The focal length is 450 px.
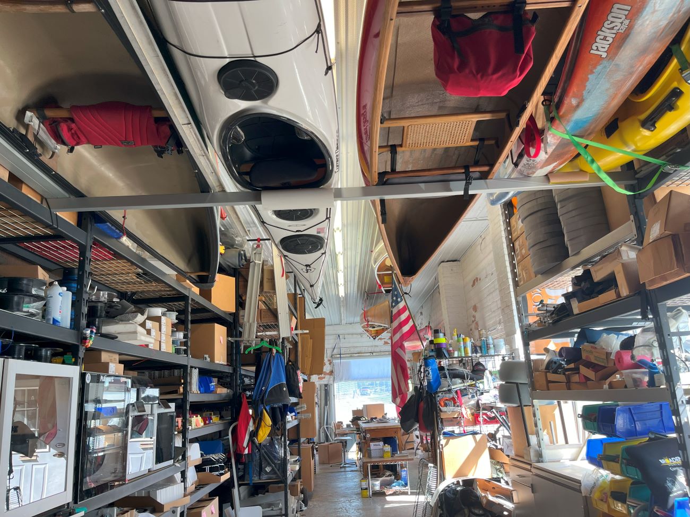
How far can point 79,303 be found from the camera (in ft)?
7.13

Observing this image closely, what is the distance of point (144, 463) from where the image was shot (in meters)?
2.72

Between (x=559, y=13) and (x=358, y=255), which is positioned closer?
(x=559, y=13)

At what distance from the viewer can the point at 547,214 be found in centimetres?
316

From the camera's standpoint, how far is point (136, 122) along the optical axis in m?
2.03

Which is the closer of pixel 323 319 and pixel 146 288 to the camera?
pixel 146 288

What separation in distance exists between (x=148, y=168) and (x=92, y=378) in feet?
4.32

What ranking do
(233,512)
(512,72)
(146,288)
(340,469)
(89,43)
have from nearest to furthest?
1. (512,72)
2. (89,43)
3. (146,288)
4. (233,512)
5. (340,469)

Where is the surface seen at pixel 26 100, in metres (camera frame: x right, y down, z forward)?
(-1.40, -0.70, 1.96)

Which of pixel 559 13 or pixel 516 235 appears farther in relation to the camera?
pixel 516 235

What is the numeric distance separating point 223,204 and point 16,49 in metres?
1.04

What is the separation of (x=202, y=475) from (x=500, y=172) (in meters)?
3.48

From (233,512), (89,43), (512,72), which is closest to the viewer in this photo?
(512,72)

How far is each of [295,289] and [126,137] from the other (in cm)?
395

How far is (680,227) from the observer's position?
188cm

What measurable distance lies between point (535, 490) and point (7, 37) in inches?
158

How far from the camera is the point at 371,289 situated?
34.5ft

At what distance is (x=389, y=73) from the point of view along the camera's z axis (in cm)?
197

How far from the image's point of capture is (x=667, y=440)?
86.2 inches

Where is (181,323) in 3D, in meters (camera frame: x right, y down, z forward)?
(-1.56, 0.62, 4.27)

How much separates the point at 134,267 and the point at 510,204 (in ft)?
10.2

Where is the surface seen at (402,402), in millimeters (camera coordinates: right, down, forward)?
(651, 1647, 5086)

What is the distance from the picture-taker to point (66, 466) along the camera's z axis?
2.00 meters
